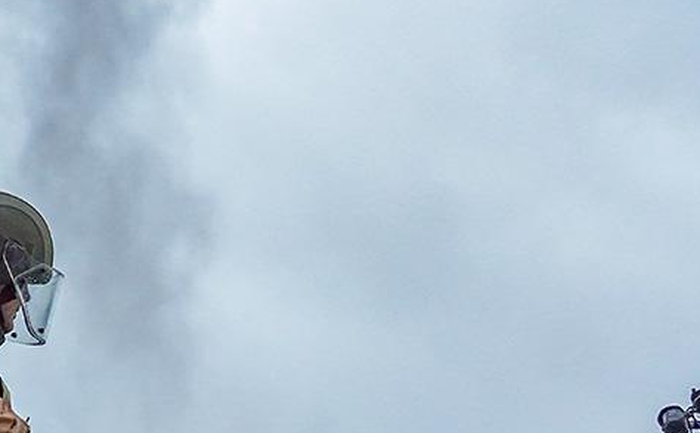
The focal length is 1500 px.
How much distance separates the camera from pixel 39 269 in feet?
15.4

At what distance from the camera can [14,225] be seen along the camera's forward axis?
4.63 m

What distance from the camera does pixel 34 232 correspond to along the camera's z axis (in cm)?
468

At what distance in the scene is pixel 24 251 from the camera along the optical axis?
4.64m

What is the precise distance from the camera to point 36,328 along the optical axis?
187 inches

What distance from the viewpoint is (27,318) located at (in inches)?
185
